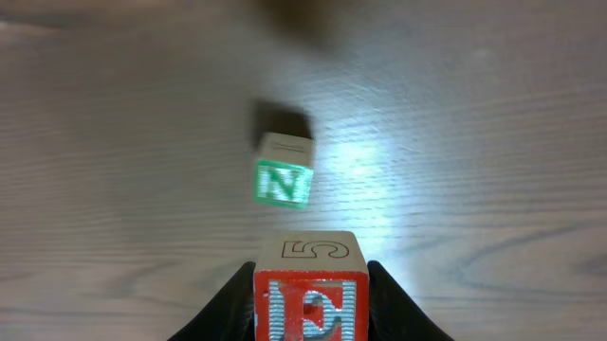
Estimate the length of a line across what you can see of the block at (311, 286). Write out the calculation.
True size ≈ 2.8 cm
Edge pixels: (254, 286), (368, 286)
Size in pixels = 368 − 254 = 114 px
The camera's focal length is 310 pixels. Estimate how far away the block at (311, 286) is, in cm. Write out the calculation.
Depth = focal length × true size / size in pixels = 310 × 2.8 / 114 = 7.6 cm
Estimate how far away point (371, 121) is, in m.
0.175
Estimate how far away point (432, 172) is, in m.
0.191
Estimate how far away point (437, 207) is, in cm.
20.5
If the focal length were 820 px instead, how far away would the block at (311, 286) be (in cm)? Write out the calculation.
Depth = focal length × true size / size in pixels = 820 × 2.8 / 114 = 20.1 cm
